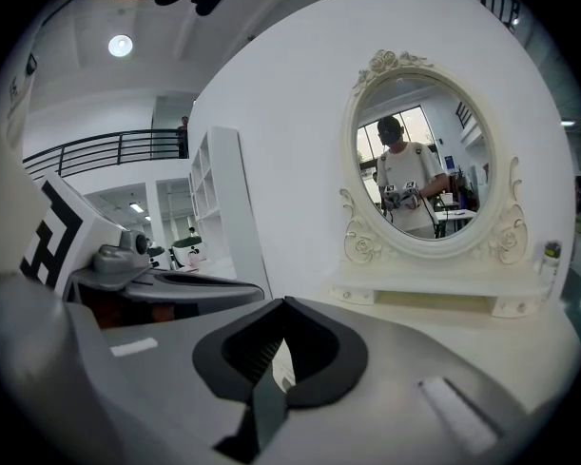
Depth to the spot at (312, 151), please. Measure in cm. Round it. 60
How far apart are the spot at (187, 173) and the spot at (312, 151) in real space, point to point? Measure in cm. Round it. 310
Which of these two is further from the camera: the spot at (329, 200), the spot at (367, 240)? spot at (329, 200)
Please estimate how far the spot at (329, 200) lies from the spot at (200, 216). Measure in cm. Round it. 138
What's the range from the camera to the spot at (176, 236)? Measure in cm. Round it. 358
